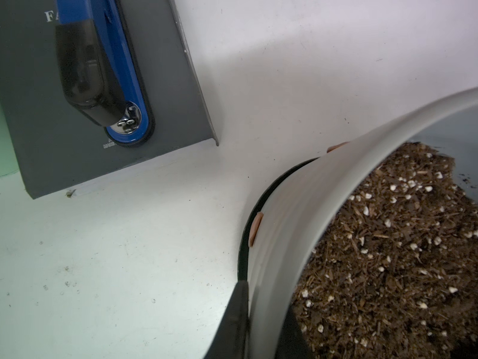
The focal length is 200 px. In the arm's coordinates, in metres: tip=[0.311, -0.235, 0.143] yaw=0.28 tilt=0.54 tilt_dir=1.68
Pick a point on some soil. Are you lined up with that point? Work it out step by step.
Soil: at (410, 286)
Where the gripper would land: (260, 290)
Error right in the image ≈ 0.098 m
Error up in the image ≈ -0.014 m
Image right, in the arm's axes = (cos(yaw), sin(yaw)) = (cos(0.28), sin(0.28)) = (0.961, 0.276)
Image up, in the arm's axes = (-sin(yaw), cos(yaw)) = (-0.276, 0.961)
Move = error right · image right + error up · image up = 0.098 · (0.961, 0.276) + (-0.014) · (-0.276, 0.961) = (0.098, 0.014) m
New position = tip + move = (0.311, -0.235) + (0.098, 0.014) = (0.409, -0.221) m
Length of the move = √(0.098² + 0.014²) = 0.099 m
Lined up (within 0.02 m)? 0.099 ≥ 0.02, so no
